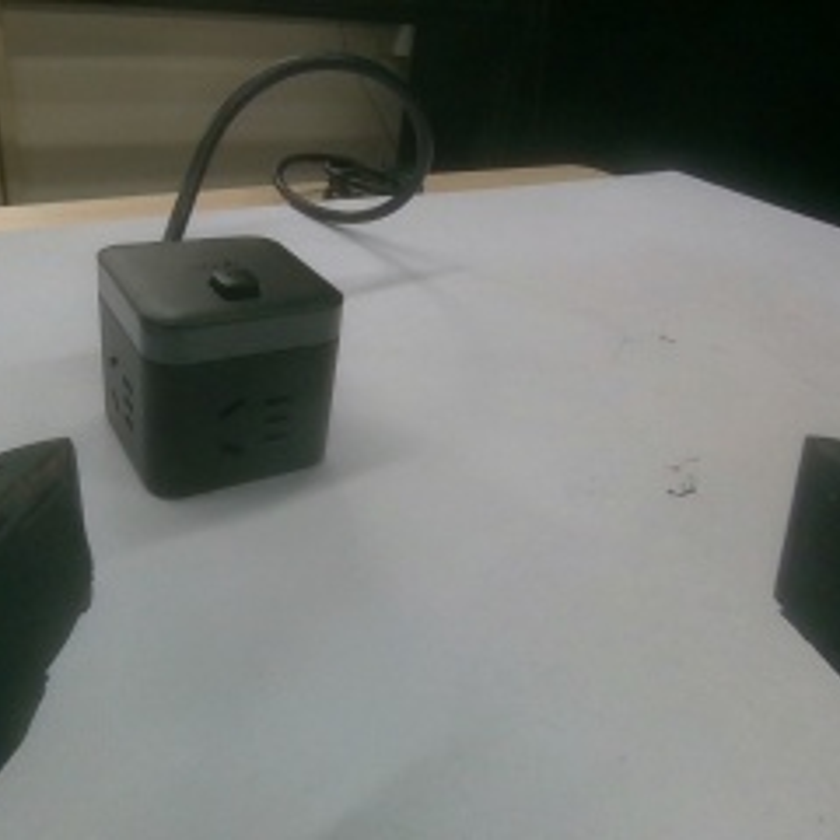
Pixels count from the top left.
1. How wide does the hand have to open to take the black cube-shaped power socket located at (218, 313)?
roughly 6.9 centimetres
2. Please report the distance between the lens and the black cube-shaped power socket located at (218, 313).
roughly 20.2 centimetres
